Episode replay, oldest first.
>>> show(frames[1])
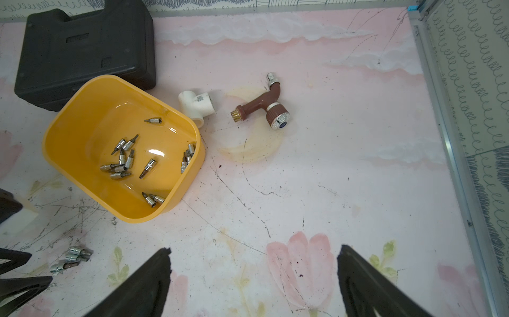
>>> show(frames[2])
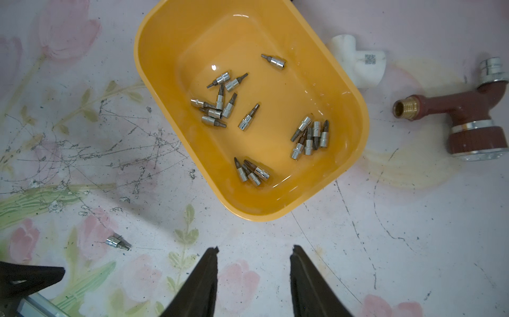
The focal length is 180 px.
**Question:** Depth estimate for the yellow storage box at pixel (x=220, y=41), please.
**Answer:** ~24.4 centimetres.

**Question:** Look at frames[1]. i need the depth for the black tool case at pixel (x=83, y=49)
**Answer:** ~32.8 centimetres.

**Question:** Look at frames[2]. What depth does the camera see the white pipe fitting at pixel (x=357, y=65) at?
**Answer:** ~19.2 centimetres.

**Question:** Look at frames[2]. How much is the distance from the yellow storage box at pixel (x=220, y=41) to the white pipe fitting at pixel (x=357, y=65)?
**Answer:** ~17.4 centimetres.

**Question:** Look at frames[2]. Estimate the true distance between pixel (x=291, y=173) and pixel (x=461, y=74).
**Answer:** ~22.9 centimetres.

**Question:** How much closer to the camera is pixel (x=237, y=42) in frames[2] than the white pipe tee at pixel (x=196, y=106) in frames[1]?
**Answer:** 7.5 centimetres.

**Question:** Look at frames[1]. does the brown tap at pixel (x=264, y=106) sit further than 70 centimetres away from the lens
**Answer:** No.

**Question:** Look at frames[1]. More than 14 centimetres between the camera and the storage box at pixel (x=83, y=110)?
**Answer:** Yes.

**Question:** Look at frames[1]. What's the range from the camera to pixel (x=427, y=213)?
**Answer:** ~28.3 centimetres.

